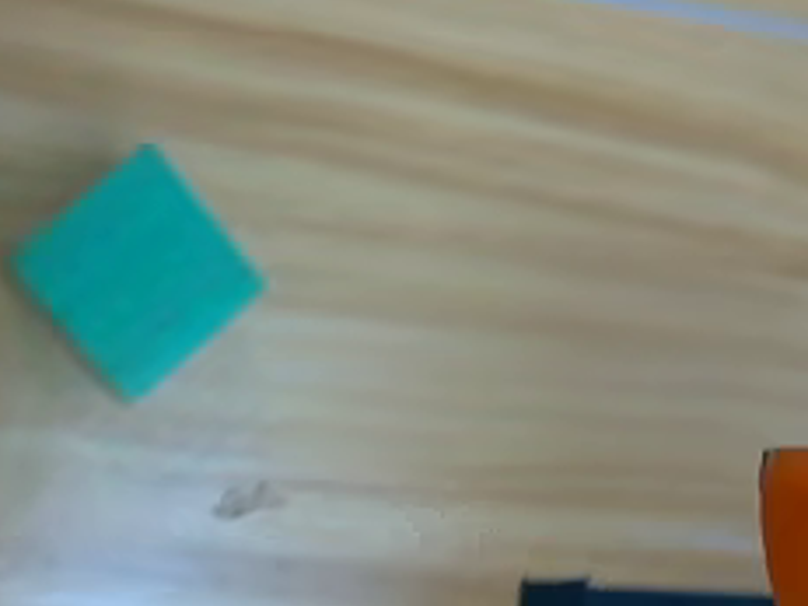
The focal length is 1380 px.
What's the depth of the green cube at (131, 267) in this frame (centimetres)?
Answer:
Looks like 29.3 cm.
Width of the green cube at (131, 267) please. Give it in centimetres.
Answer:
Around 4.1 cm, I'd say.
